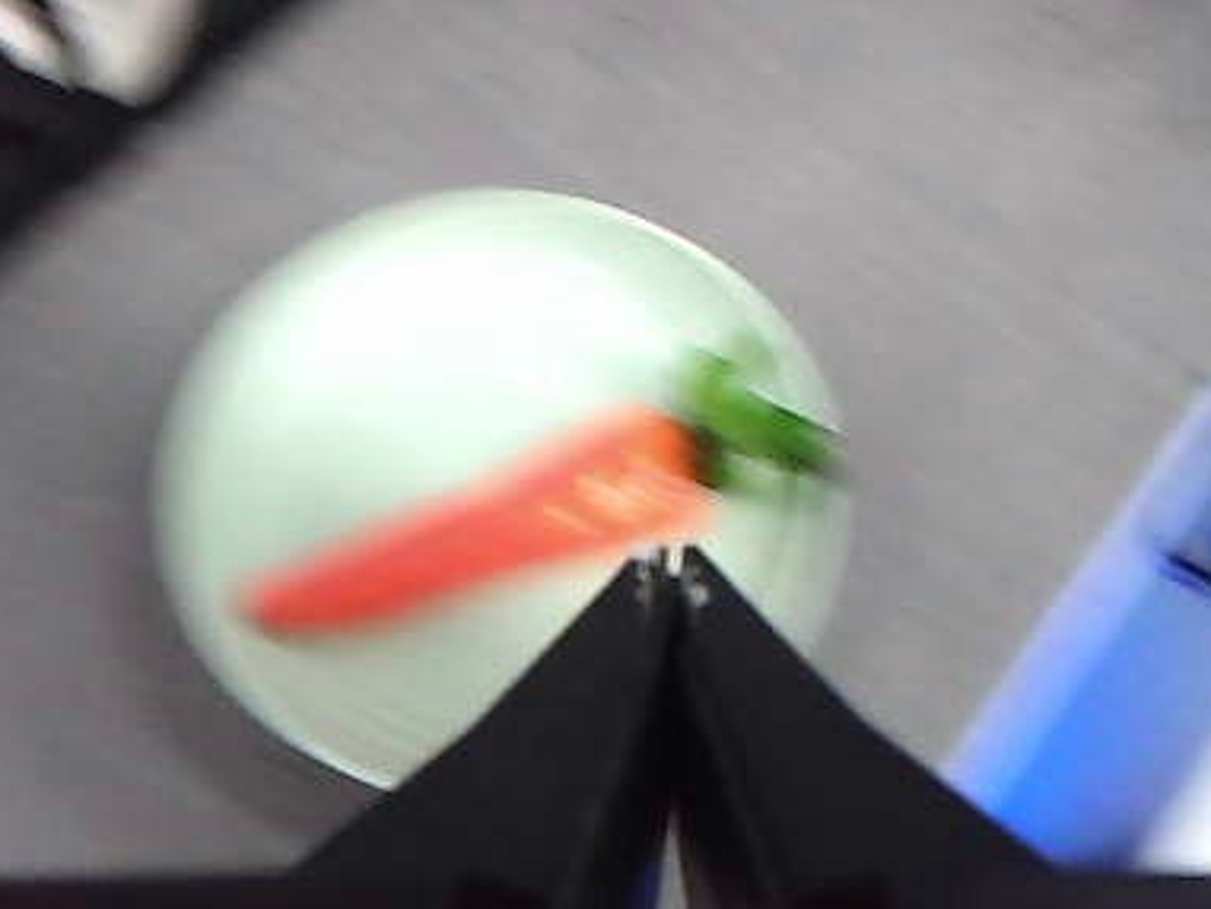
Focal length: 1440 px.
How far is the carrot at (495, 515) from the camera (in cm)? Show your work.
Physical size ≈ 14.5 cm
Endpoints: (245, 585), (698, 459)
Size in pixels = √((698 - 245)² + (585 - 459)²) = 470 px
Depth = focal length × physical size / size in pixels = 1440 × 14.5 / 470 = 44.4 cm
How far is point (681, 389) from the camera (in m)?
0.48
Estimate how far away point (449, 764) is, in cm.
9.0
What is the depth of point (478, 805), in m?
0.09
